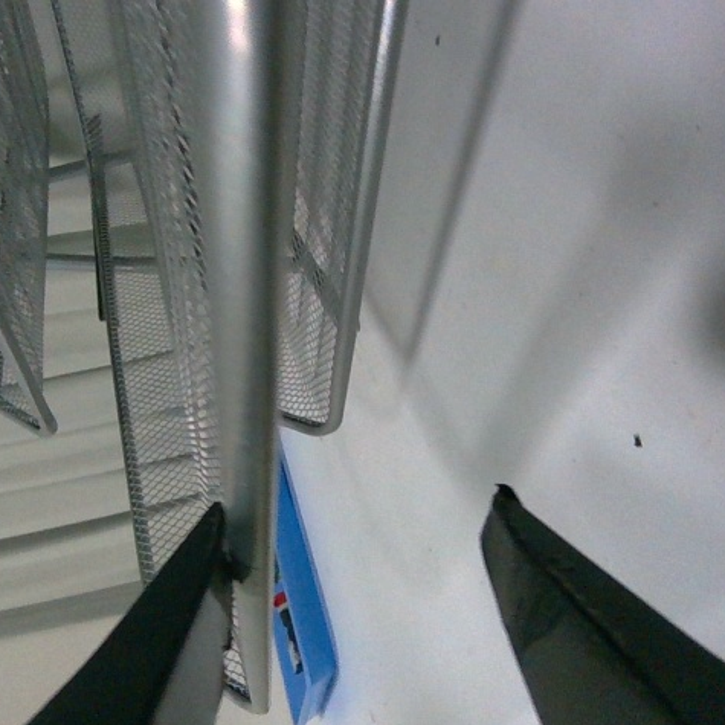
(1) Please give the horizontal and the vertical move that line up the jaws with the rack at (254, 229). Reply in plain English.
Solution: That's 0.011 meters left and 0.052 meters up.
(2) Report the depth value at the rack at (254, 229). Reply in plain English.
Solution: Close to 0.060 meters.
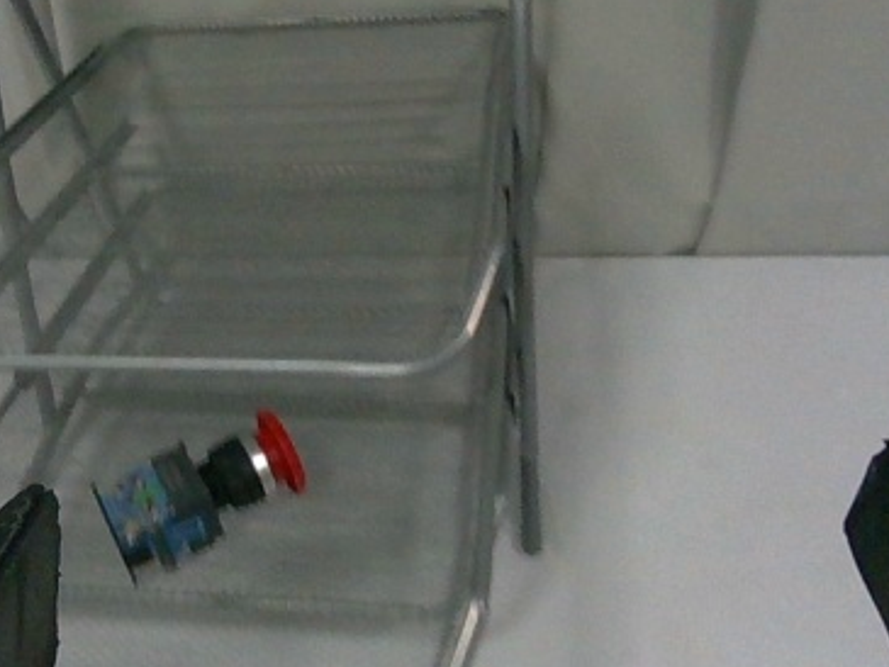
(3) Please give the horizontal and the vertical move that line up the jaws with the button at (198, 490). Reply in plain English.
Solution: That's 0.063 meters left and 0.193 meters down.
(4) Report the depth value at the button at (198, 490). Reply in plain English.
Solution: Close to 0.378 meters.
